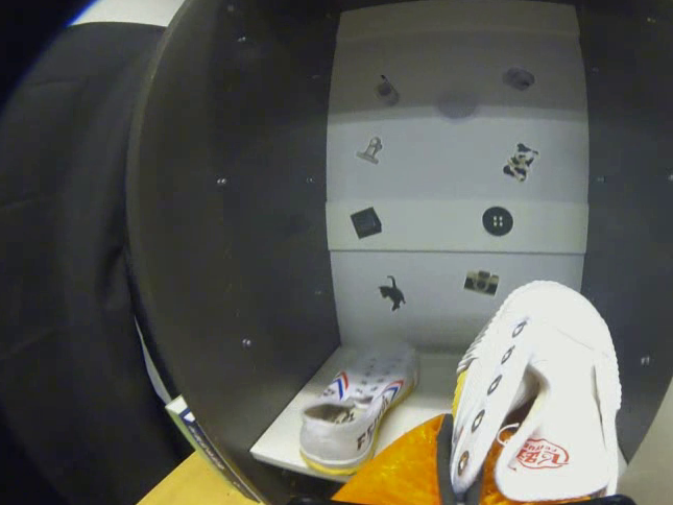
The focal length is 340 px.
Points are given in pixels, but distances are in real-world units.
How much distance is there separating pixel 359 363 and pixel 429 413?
10.5 cm

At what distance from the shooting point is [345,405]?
28.5 cm

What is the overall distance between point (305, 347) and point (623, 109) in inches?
18.33

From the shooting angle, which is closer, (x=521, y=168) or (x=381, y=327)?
(x=521, y=168)

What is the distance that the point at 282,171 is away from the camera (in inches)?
14.89

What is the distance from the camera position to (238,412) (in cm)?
28.5

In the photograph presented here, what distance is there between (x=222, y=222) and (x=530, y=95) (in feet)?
1.297

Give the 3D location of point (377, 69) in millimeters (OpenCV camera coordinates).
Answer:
(30, -296, 423)

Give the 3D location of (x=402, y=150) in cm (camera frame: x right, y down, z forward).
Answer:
(7.8, -15.4, 43.0)

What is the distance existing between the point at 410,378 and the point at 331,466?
16.5cm

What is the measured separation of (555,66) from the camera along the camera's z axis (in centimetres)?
32.3

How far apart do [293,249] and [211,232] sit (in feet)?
0.461

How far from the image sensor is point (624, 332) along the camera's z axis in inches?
8.11

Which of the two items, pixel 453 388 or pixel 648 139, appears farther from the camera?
pixel 453 388

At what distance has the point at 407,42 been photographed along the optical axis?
0.398 meters

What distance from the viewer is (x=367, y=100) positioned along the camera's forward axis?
436 mm

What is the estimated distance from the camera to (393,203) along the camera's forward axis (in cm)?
44.8

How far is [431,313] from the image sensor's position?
0.458 m

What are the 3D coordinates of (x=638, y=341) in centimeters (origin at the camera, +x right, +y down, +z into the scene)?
(22.5, 7.9, 17.8)

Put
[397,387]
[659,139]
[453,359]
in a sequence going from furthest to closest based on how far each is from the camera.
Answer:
1. [453,359]
2. [397,387]
3. [659,139]

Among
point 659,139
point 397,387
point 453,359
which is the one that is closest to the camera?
point 659,139

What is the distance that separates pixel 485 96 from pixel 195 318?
0.430 metres
